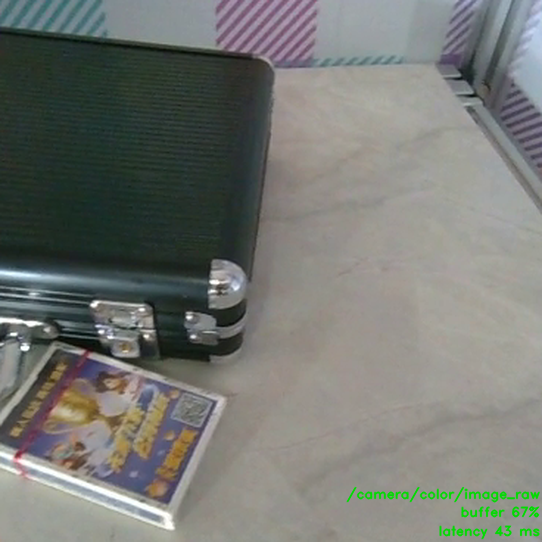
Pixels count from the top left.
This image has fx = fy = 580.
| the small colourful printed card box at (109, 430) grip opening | 6.2 centimetres. |
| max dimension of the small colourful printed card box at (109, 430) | 8.6 centimetres. |
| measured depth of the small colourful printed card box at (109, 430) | 24.9 centimetres. |
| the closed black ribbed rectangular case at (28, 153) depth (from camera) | 28.3 centimetres. |
